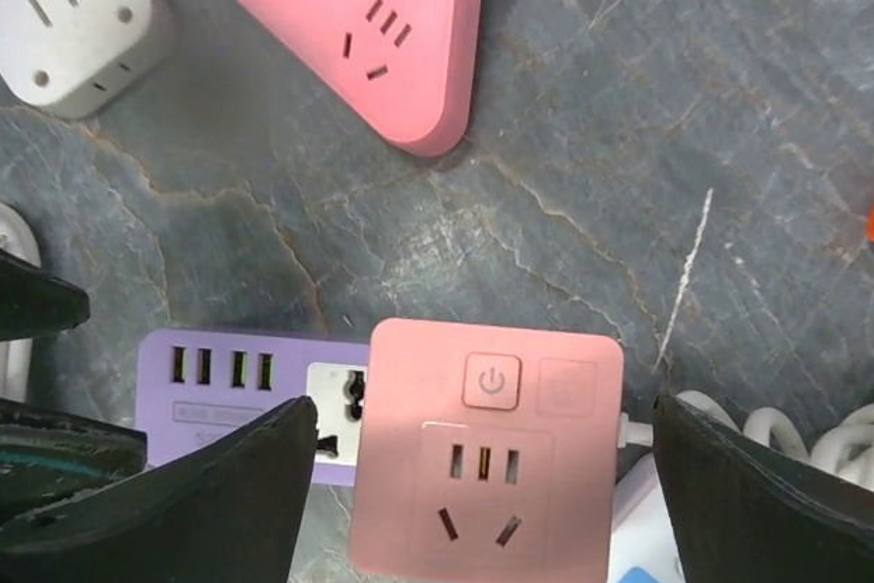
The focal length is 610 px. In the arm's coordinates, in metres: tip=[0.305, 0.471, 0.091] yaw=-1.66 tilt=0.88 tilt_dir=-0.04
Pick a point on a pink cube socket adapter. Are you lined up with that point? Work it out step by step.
Pink cube socket adapter: at (485, 474)
Where the gripper would land if lowered vertically: (484, 409)
Gap right in the image ≈ 0.001 m
Gap up in the image ≈ -0.014 m
Image right, in the arm's axes = (cos(yaw), sin(yaw)) = (cos(-1.66), sin(-1.66)) = (-0.089, -0.996)
Image up, in the arm's axes = (-sin(yaw), cos(yaw)) = (0.996, -0.089)
Move = gap right * image right + gap up * image up = 0.001 * (-0.089, -0.996) + (-0.014) * (0.996, -0.089) = (-0.014, 0.000) m
New position = tip + move = (0.305, 0.471) + (-0.014, 0.000) = (0.291, 0.471) m
Length of the move = sqrt((-0.014)^2 + 0.000^2) = 0.014 m
Lined up (within 0.02 m)? 0.014 < 0.02, so yes
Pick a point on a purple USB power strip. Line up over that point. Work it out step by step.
Purple USB power strip: at (208, 387)
Where the gripper would land if lowered vertically: (484, 409)
Gap right in the image ≈ -0.097 m
Gap up in the image ≈ 0.000 m
Image right, in the arm's axes = (cos(yaw), sin(yaw)) = (cos(-1.66), sin(-1.66)) = (-0.089, -0.996)
Image up, in the arm's axes = (-sin(yaw), cos(yaw)) = (0.996, -0.089)
Move = gap right * image right + gap up * image up = -0.097 * (-0.089, -0.996) + 0.000 * (0.996, -0.089) = (0.009, 0.097) m
New position = tip + move = (0.305, 0.471) + (0.009, 0.097) = (0.314, 0.568) m
Length of the move = sqrt(0.009^2 + 0.097^2) = 0.097 m
Already lined up (within 0.02 m)? 0.097 >= 0.02, so no
